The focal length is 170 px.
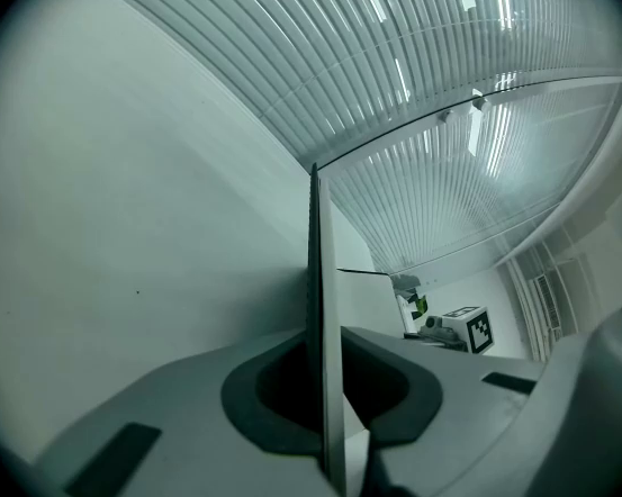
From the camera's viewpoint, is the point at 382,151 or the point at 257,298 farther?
the point at 382,151

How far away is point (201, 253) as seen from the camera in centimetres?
11.7

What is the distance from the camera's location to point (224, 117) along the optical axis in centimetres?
17.9

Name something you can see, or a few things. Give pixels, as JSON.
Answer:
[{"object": "notebook", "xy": [318, 297]}]

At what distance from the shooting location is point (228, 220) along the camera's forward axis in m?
0.149

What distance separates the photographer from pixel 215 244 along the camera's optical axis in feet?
0.425

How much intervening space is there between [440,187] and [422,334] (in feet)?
1.607

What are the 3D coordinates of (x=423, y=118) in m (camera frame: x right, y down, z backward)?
(0.222, -0.266, -0.249)

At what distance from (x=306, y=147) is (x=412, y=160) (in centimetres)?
27.9

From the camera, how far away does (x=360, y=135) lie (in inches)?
12.34

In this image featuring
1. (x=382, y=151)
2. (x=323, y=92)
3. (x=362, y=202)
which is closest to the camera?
(x=323, y=92)

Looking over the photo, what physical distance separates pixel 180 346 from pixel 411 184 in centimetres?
59.3

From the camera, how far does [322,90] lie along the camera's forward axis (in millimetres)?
234

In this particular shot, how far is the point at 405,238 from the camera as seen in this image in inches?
29.92

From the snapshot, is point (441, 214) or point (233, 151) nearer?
point (233, 151)

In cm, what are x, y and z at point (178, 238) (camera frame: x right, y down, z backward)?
(-9.3, -0.6, -10.4)

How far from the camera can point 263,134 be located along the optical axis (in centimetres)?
23.8

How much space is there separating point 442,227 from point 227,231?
0.930 m
